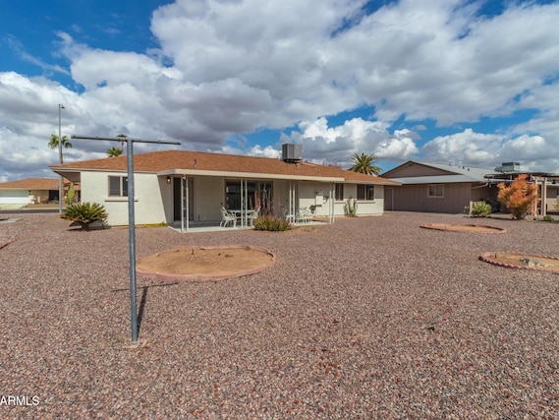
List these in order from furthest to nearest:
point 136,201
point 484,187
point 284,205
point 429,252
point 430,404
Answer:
point 484,187
point 284,205
point 136,201
point 429,252
point 430,404

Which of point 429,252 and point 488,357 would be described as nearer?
point 488,357

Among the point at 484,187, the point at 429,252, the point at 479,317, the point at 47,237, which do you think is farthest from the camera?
the point at 484,187

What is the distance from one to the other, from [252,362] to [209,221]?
13.1m

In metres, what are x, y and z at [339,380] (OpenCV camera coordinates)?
(0.54, 1.52, 2.77)

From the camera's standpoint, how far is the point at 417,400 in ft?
8.15

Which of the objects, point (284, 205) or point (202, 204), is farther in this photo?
point (284, 205)

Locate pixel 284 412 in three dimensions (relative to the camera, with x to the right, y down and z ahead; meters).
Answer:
(0.04, 1.55, 2.37)

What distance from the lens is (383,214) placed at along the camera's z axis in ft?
74.6

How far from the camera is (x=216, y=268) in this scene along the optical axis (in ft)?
21.9

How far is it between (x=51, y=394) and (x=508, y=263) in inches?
334

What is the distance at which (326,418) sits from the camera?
2310mm

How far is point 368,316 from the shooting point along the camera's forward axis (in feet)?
13.7

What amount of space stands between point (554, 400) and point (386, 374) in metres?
1.28

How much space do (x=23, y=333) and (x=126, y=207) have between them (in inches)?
447

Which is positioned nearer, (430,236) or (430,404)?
(430,404)

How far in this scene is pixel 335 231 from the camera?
514 inches

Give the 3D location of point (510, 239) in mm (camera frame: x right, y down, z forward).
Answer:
(8318, 1064, 11059)

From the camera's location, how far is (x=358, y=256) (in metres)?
7.99

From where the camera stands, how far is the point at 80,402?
250cm

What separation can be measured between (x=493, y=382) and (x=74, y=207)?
45.8 ft

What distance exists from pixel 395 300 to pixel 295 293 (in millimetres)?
1564

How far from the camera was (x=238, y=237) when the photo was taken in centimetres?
1123
